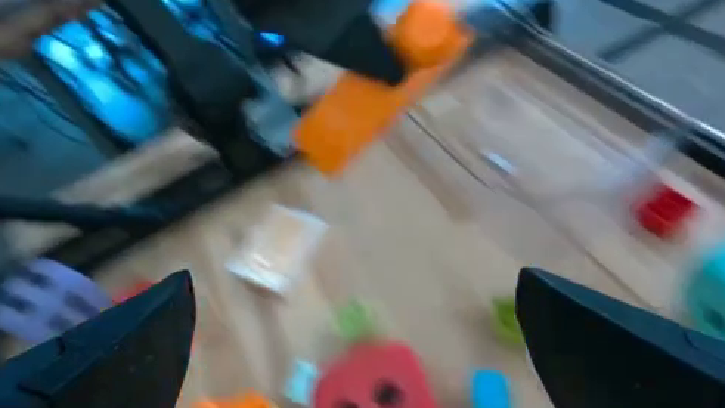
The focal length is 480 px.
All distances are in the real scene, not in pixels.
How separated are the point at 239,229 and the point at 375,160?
6.98 inches

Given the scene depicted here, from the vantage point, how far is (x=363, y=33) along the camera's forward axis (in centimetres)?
20.9

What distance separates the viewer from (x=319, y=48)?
210mm

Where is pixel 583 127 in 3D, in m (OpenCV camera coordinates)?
(0.228, -0.078, 0.519)

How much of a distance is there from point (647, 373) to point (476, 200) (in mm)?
428

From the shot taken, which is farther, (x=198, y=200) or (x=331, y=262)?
(x=198, y=200)

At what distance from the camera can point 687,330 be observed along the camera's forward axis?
78mm

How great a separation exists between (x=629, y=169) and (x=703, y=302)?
16.6cm

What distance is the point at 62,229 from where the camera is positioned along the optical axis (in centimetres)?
60.1

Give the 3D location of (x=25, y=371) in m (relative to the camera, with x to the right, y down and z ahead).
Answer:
(-0.045, 0.022, 0.059)

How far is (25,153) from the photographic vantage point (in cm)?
225.7

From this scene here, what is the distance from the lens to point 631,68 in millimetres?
1824

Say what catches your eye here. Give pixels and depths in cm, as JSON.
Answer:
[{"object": "red die", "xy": [386, 395], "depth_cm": 31.3}]

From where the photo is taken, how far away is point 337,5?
0.685 feet

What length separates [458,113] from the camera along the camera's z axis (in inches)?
22.83

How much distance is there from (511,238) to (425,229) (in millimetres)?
81

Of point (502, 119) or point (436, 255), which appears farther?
point (502, 119)
